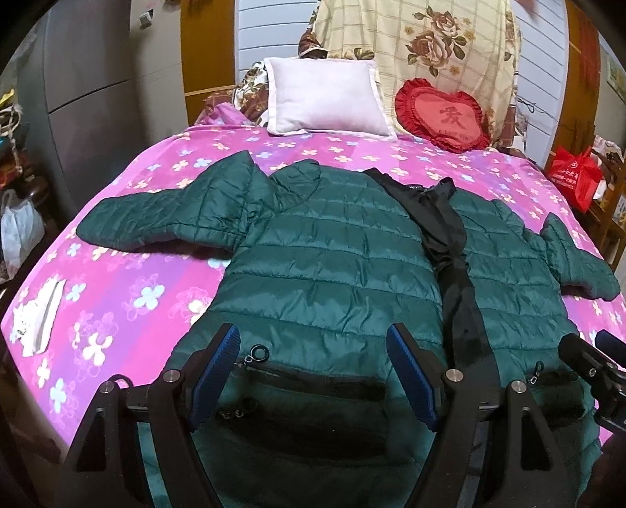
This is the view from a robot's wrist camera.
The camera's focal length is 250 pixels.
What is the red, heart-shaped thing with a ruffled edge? It is a cushion.
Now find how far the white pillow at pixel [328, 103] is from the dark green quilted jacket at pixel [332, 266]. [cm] Somewhere around 64.0 cm.
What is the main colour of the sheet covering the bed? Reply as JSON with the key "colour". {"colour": "pink"}
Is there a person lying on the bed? No, nobody is on it.
